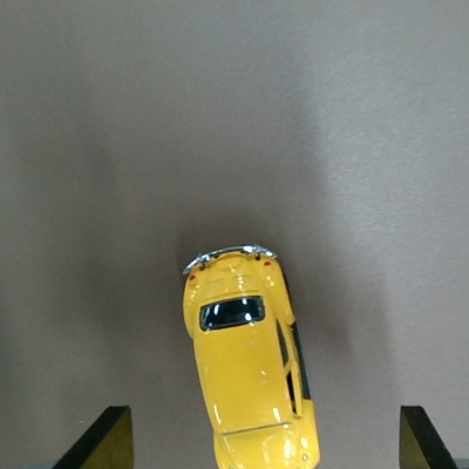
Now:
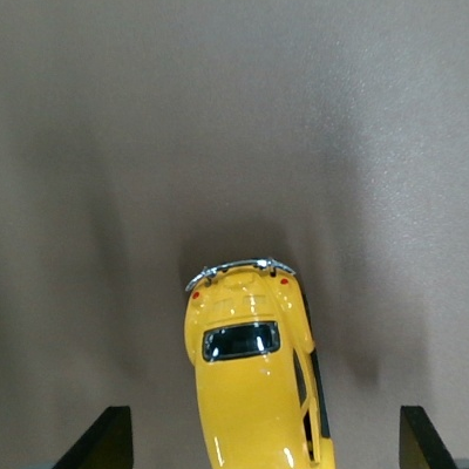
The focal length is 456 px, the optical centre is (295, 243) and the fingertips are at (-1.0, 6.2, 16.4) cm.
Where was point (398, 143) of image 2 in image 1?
[360, 145]
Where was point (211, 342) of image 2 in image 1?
[207, 316]
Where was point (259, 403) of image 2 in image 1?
[249, 363]
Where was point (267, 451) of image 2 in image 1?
[257, 404]
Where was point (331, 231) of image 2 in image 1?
[305, 221]
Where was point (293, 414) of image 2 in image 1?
[278, 373]
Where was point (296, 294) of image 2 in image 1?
[277, 274]
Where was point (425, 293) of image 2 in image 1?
[387, 272]
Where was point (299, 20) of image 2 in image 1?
[274, 43]
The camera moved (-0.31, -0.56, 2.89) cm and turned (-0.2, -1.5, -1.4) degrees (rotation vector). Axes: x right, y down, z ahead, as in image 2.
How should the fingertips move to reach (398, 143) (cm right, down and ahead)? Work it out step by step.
In image 1: (360, 145)
Lens distortion: small
Corrected for the turn = (360, 145) rotated by (0.2, 1.5, 1.4) degrees = (375, 145)
Parallax in x = 375 - 398 = -23 px
Pixels from centre = 375 - 295 = 80 px
Depth = (focal length × move right - pixels from centre × move ahead) / parallax = (456 × (-0.31) - 80 × 2.89) / (-23) = (-141.36 - 231.2) / (-23) = -372.56 / (-23) = 16.2 cm
Right of the camera = (x - centre x) × depth / focal length = (398 - 295) × 16.2 / 456 = 3.7 cm
Down from the camera = (y - centre y) × depth / focal length = (143 - 243) × 16.2 / 456 = -3.6 cm
Offset = (right, down, depth) - fingertips = (3.7, -3.6, 16.2) - (-1.0, 6.2, 16.4) = (4.7, -9.8, -0.2) cm
Between the fingers? no
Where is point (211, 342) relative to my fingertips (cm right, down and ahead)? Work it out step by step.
In image 1: (207, 316)
Lens distortion: small
Corrected for the turn = (207, 316) rotated by (0.2, 1.5, 1.4) degrees = (218, 312)
Parallax in y = 312 - 342 = -30 px
Pixels from centre = 312 - 243 = 69 px
Depth = (focal length × move down - pixels from centre × move ahead) / parallax = (456 × (-0.56) - 69 × 2.89) / (-30) = (-255.36 - 199.41) / (-30) = -454.77 / (-30) = 15.2 cm
Right of the camera = (x - centre x) × depth / focal length = (211 - 295) × 15.2 / 456 = -2.8 cm
Down from the camera = (y - centre y) × depth / focal length = (342 - 243) × 15.2 / 456 = 3.3 cm
Offset = (right, down, depth) - fingertips = (-2.8, 3.3, 15.2) - (-1.0, 6.2, 16.4) = (-1.8, -2.9, -1.2) cm
Between the fingers? no
